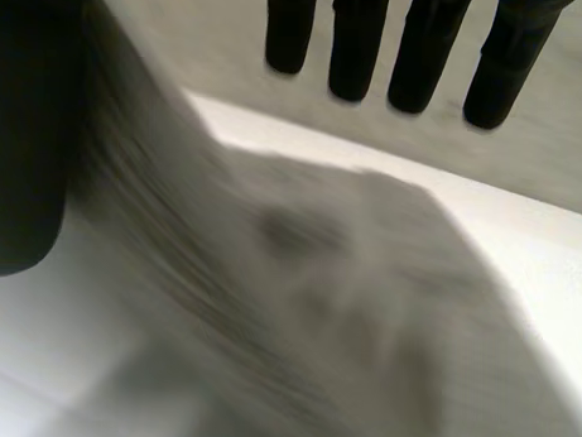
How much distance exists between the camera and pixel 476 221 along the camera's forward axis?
1.452 ft

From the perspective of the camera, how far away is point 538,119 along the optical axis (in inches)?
22.73

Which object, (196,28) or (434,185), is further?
(196,28)

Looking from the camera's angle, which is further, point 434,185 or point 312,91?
point 312,91

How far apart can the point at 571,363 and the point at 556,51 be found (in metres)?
0.421

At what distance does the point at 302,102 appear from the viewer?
0.665 metres

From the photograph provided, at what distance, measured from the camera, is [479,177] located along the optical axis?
616 mm

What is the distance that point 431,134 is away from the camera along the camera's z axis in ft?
2.038

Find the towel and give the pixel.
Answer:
(307, 315)

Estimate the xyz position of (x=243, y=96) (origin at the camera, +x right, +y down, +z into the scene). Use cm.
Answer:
(-6.6, -16.8, 69.0)

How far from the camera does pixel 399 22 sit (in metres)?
0.595

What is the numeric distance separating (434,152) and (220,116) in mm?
267

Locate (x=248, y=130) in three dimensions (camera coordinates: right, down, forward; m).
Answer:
(-0.048, -0.099, 0.563)

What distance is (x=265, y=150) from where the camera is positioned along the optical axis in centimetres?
48.9

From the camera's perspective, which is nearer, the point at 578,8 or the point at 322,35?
the point at 578,8

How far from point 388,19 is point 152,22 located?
1.085 ft

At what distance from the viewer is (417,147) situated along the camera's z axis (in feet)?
2.070

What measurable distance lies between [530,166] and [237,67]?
392 mm
